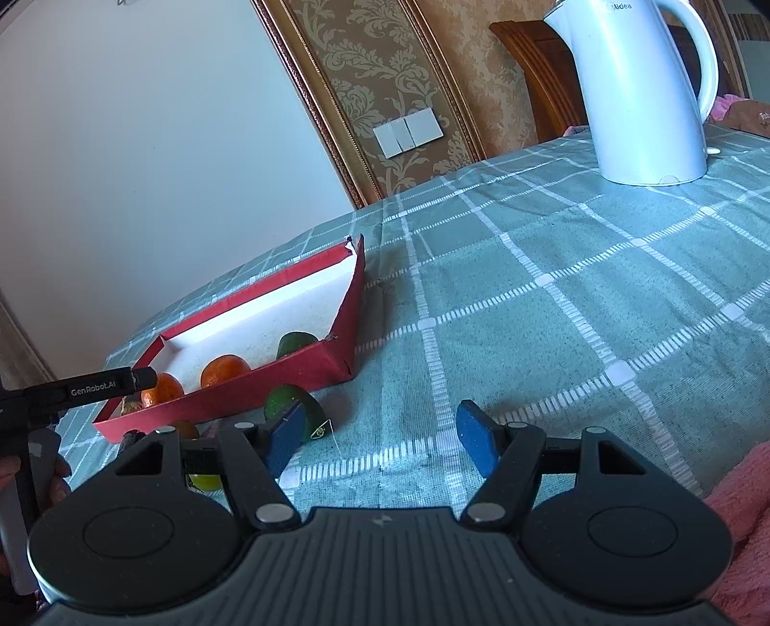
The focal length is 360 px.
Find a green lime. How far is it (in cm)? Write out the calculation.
Pixel: (292, 342)
Opposite edges: (277, 348), (310, 333)
Apparent span = √((310 − 277)² + (348 − 333)²) = 36 px
Real span ≈ 2.6 cm
Distance = focal length × real span ÷ apparent span = 360 × 2.6 ÷ 36 = 26.0 cm
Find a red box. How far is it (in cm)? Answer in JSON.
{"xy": [319, 290], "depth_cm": 39.0}
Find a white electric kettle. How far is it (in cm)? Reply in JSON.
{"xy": [645, 116], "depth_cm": 24.8}
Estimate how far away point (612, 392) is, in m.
0.140
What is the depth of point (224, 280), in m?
0.708
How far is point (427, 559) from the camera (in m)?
0.045
